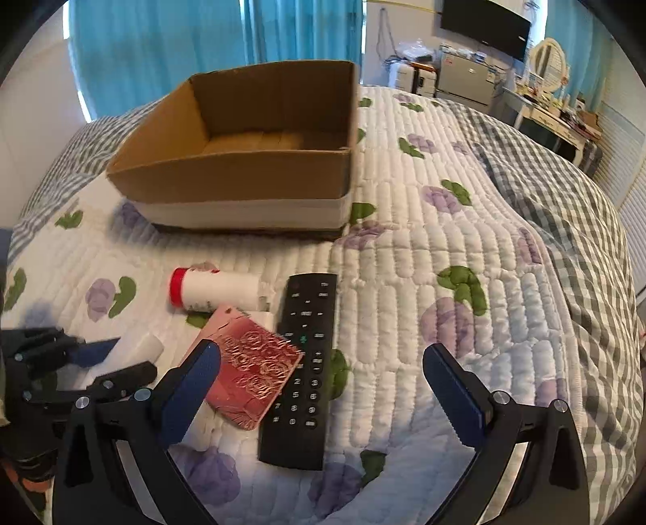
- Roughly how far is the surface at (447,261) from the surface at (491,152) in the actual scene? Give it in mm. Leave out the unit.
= 281
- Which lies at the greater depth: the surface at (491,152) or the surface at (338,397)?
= surface at (491,152)
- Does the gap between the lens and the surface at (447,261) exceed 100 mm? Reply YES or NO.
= YES.
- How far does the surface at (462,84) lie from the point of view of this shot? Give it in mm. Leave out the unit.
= 1072
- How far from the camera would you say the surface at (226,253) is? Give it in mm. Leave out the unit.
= 224
